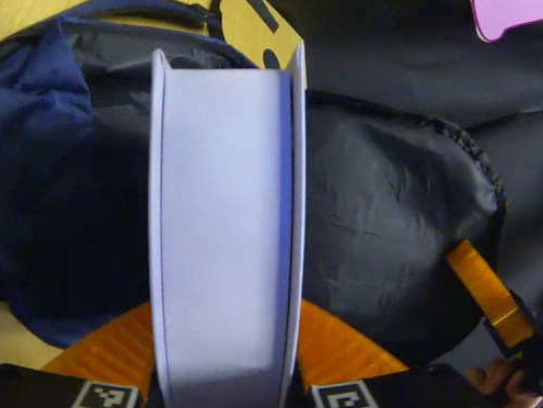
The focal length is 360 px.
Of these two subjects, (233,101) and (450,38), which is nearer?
(233,101)

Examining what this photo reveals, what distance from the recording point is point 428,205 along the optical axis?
243 millimetres

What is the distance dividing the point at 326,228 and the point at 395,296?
0.090 metres

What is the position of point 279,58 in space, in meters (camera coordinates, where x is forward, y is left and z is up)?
(0.517, -0.019, 0.264)

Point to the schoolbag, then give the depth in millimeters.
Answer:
[50, 192], 189 millimeters

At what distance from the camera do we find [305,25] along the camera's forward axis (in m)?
0.558

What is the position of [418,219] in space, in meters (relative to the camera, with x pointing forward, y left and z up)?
(0.245, -0.111, -0.017)

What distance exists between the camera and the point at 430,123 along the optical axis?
0.765ft

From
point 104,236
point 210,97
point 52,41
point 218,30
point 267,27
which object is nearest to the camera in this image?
point 210,97

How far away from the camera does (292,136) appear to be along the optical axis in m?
0.098

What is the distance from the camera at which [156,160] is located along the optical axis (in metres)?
0.091

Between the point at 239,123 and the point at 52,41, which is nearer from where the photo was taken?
the point at 239,123

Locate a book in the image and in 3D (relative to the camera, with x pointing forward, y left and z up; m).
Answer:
[226,247], at (0.097, 0.013, -0.014)

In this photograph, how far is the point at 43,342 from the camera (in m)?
0.202

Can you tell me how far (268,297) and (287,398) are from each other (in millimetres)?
43

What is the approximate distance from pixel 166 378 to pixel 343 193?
0.175 metres

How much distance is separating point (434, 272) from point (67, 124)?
29.5cm

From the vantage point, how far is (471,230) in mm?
244

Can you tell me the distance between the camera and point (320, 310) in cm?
13.5
